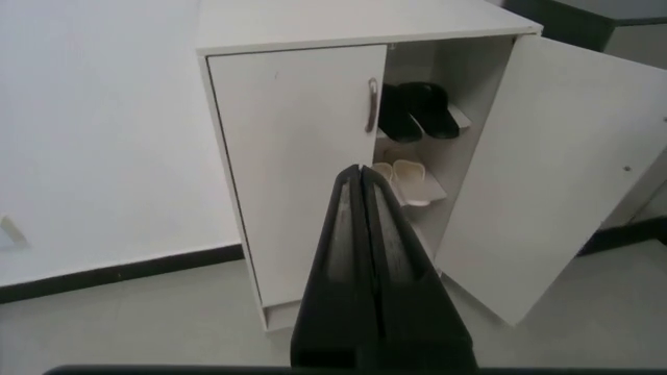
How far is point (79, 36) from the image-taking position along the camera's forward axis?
0.563 meters

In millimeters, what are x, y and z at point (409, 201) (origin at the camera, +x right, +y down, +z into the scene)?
(170, 22, 749)

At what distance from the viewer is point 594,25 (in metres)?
0.541

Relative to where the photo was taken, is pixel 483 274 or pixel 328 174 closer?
pixel 328 174

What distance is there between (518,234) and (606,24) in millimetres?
369

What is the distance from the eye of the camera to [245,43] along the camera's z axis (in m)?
0.384

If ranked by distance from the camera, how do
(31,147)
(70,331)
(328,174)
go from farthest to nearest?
(70,331), (31,147), (328,174)

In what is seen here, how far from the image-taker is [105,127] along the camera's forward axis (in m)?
0.674

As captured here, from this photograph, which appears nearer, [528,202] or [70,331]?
[528,202]

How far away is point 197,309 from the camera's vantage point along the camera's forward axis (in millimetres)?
921

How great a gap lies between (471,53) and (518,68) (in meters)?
0.129

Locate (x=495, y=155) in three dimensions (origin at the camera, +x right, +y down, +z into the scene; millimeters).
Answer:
(297, -65, 615)

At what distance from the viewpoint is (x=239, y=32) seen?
40.9cm

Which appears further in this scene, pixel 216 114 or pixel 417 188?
pixel 417 188

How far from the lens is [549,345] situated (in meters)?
0.909

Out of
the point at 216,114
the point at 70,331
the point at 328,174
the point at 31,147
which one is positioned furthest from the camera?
the point at 70,331

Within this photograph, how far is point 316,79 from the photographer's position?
441 mm

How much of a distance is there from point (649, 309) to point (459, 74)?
0.969 meters

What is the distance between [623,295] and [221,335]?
118.7 cm

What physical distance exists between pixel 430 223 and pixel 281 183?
0.499m

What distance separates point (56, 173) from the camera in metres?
0.711

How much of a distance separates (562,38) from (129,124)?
32.68 inches

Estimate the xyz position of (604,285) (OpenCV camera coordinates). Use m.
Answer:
(0.848, 0.293, 1.043)
